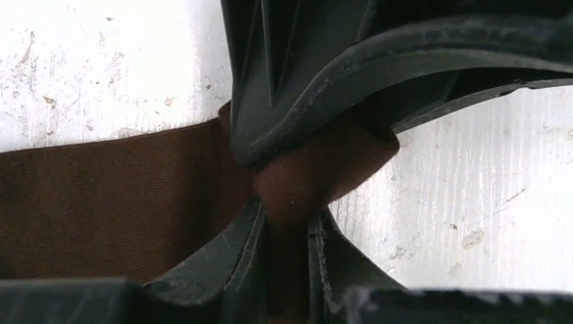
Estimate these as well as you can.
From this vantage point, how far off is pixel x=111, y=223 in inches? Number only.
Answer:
6.4
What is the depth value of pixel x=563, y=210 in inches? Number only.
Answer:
7.8
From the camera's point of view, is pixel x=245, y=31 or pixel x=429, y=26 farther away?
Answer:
pixel x=245, y=31
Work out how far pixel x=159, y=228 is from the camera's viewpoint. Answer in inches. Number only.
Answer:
6.5
